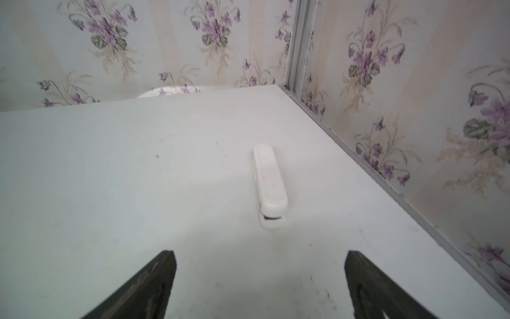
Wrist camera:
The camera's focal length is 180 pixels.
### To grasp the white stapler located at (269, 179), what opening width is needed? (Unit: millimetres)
Approximately 30 mm.

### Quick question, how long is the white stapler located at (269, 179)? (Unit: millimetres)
I'd guess 101 mm.

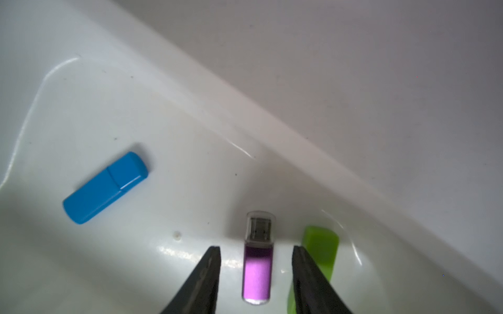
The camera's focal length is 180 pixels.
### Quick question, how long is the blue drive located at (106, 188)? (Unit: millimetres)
I'd guess 53 mm.

